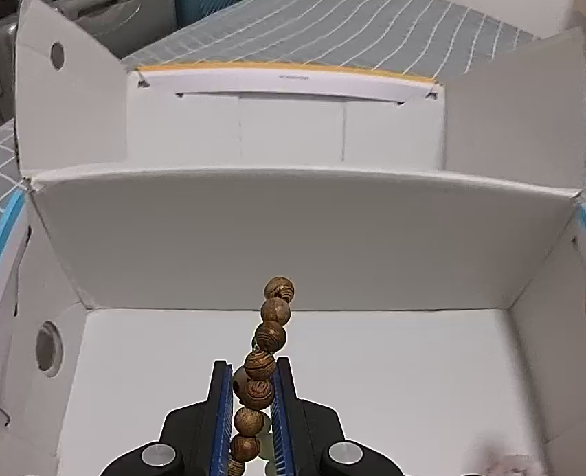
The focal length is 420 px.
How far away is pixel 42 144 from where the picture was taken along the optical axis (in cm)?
21.4

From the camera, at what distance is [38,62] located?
0.209 metres

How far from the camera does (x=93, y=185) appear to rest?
0.664ft

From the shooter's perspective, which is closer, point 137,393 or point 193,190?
point 193,190

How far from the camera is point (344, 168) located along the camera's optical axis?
21.4 centimetres

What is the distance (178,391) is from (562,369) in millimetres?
256

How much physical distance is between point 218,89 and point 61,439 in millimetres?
354

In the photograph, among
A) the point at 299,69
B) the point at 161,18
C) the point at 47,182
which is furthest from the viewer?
the point at 161,18

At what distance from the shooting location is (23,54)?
0.193 m

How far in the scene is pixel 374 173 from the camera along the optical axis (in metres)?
0.215

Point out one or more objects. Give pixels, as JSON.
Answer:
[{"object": "brown wooden bead bracelet", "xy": [261, 374]}]

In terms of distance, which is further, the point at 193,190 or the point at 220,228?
the point at 220,228

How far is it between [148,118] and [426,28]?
2.605 feet

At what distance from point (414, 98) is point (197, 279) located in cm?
32.2

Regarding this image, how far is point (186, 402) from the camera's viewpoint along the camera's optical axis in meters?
0.241

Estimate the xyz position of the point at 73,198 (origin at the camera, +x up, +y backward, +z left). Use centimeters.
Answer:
(2.3, -20.7, 11.8)

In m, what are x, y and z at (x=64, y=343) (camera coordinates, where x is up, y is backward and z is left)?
(-0.066, -0.237, 0.146)

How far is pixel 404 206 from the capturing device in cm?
23.1
